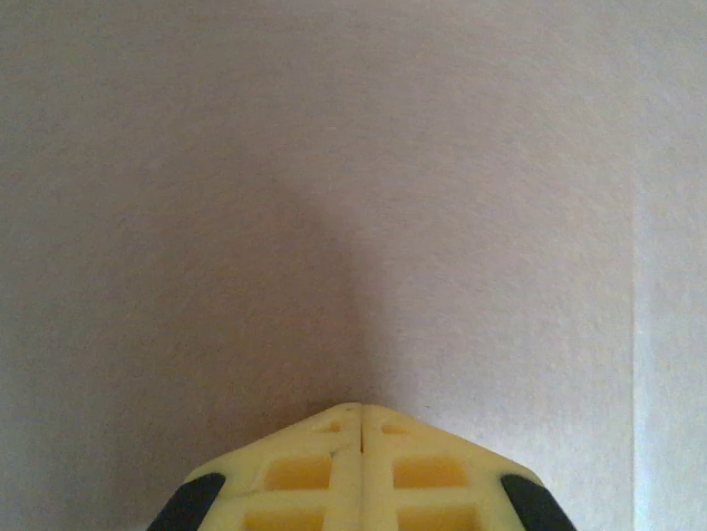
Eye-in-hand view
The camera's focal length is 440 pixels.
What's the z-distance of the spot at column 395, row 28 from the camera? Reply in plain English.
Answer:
Around 0.093m.
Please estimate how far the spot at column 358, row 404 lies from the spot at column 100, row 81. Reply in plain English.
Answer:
I'd say 0.079m.
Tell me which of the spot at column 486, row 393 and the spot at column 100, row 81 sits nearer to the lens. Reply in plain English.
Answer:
The spot at column 100, row 81 sits closer.
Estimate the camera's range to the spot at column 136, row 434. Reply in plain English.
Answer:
Somewhere near 0.087m.
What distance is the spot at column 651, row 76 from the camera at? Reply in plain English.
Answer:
Somewhere near 0.110m.
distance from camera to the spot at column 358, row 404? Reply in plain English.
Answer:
Roughly 0.091m from the viewpoint.
